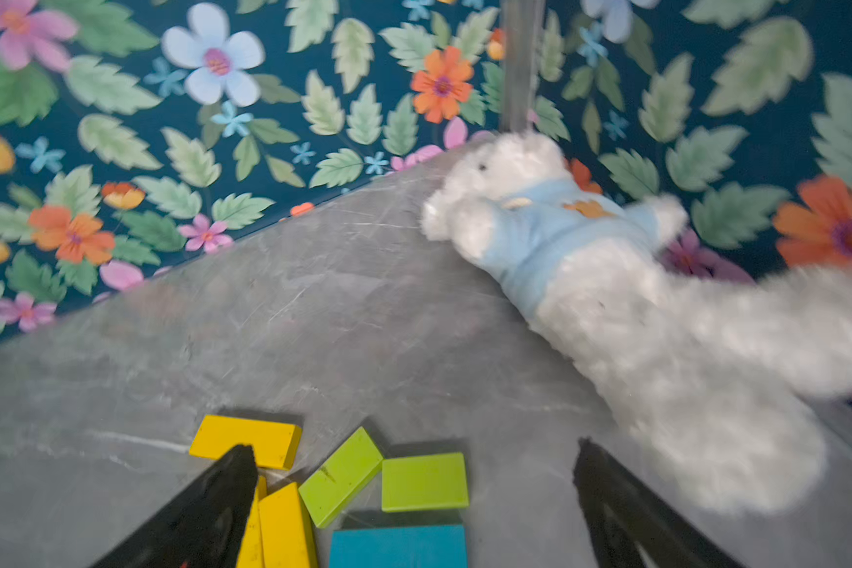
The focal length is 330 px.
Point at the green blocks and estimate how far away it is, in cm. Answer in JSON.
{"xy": [422, 481], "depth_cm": 23.4}
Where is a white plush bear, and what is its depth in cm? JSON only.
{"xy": [609, 293], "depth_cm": 19.0}
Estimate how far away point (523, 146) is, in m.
0.269
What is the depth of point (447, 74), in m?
0.398
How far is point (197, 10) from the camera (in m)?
0.291
